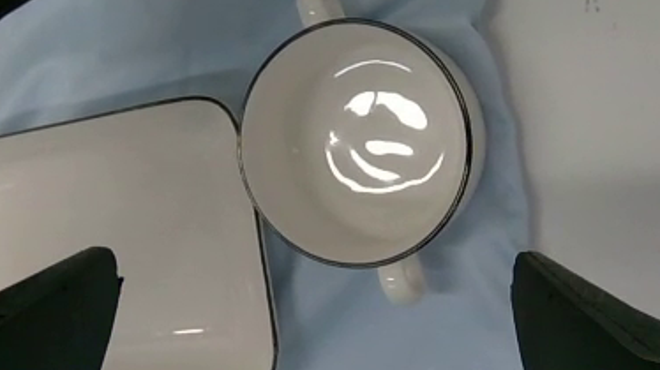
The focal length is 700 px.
Q: What gripper opening do I need for the white cup in cm?
A: 10.7 cm
Q: Say how far the white plate at (140, 182) is from the white cup at (364, 120). Answer in cm.
A: 12.9 cm
